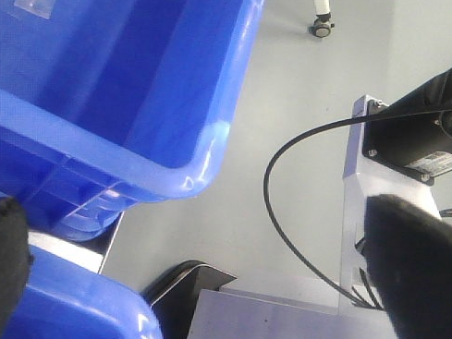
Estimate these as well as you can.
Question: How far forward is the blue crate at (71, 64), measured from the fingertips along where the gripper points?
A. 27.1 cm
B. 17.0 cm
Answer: A

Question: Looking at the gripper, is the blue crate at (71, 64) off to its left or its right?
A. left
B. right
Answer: A

